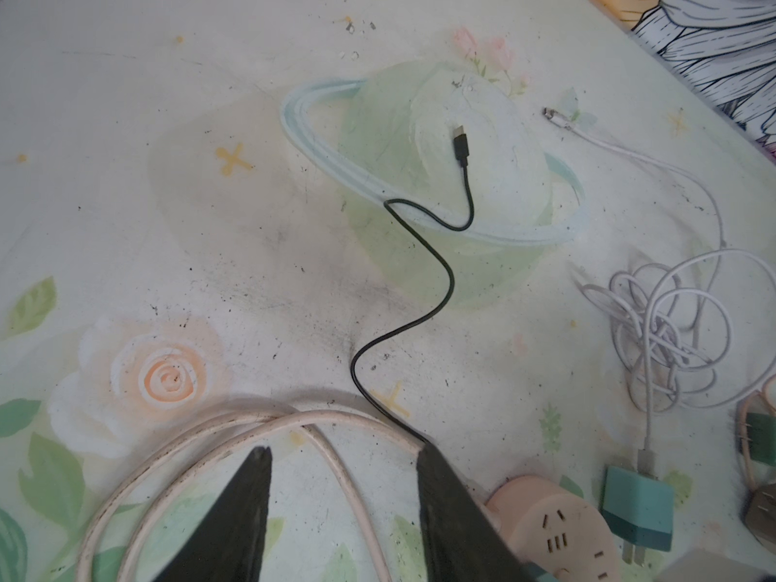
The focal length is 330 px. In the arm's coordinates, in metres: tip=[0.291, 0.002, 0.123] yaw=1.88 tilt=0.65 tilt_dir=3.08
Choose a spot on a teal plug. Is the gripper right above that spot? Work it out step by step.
Teal plug: at (636, 510)
Where the gripper would land: (298, 391)
Gap right in the image ≈ 0.249 m
Gap up in the image ≈ -0.090 m
Image right, in the arm's axes = (cos(yaw), sin(yaw)) = (cos(1.88), sin(1.88)) = (-0.304, 0.953)
Image up, in the arm's axes = (-sin(yaw), cos(yaw)) = (-0.953, -0.304)
Move = gap right × image right + gap up × image up = 0.249 × (-0.304, 0.953) + (-0.090) × (-0.953, -0.304) = (0.010, 0.265) m
Target = tip + move = (0.291, 0.002) + (0.010, 0.265) = (0.301, 0.267) m
Distance to move = √(0.010² + 0.265²) = 0.265 m
Lined up (within 0.02 m)? 0.265 ≥ 0.02, so no
